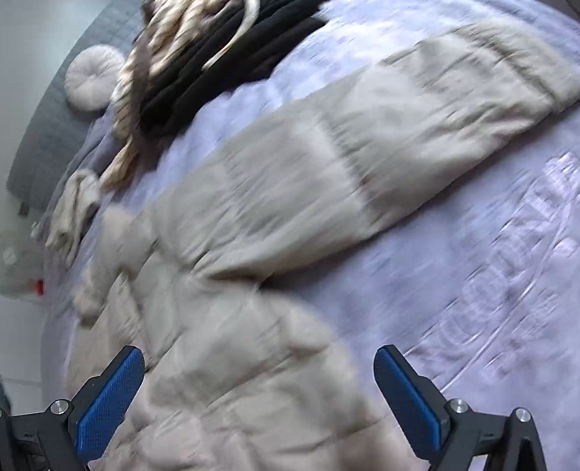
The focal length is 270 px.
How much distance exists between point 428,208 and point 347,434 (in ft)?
0.476

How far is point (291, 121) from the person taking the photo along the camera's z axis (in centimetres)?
23.3

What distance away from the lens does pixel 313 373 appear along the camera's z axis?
0.488 ft

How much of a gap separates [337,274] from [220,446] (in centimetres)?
15.7

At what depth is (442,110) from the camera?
0.537 ft

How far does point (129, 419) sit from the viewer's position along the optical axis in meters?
0.229

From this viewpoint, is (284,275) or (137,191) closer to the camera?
(284,275)

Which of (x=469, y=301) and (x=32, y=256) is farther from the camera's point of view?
(x=32, y=256)

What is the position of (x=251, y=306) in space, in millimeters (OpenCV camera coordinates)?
(-27, 50, 184)

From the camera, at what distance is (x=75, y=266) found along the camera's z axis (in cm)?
67.0

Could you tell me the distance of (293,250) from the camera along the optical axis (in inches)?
7.04

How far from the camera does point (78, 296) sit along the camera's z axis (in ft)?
1.236

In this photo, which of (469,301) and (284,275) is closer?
(469,301)

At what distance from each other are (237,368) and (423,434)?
145 mm

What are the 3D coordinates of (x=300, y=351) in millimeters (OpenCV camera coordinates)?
(8, 73, 162)

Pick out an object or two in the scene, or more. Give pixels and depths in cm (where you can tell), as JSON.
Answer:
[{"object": "outstretched sleeve", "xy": [398, 137], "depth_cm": 17.1}, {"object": "bed", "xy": [508, 243]}]

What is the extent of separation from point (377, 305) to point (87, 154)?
1.358 metres

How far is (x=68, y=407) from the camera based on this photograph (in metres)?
0.048
